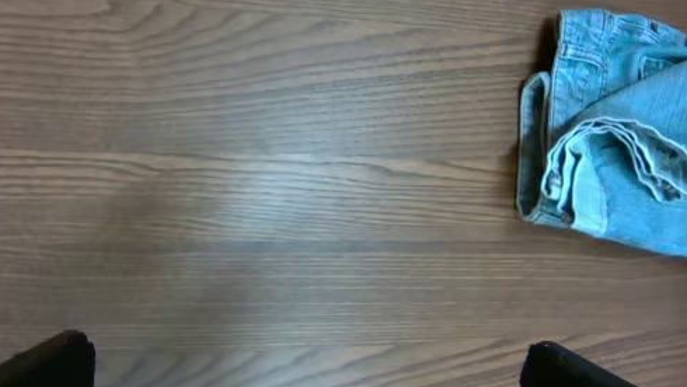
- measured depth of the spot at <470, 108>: 42.8 centimeters.
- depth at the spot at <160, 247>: 35.6 centimeters.
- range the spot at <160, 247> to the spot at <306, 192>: 12.7 centimeters.
